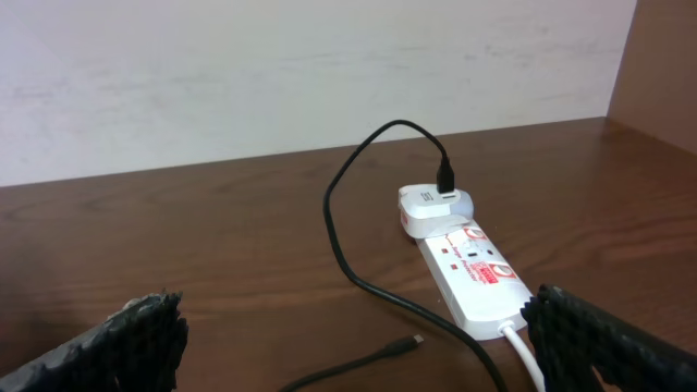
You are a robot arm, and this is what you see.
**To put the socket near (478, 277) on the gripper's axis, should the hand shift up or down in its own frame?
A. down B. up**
A

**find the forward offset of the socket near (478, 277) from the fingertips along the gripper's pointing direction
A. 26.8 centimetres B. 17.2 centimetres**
B

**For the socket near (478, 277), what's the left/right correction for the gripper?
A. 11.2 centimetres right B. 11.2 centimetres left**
A

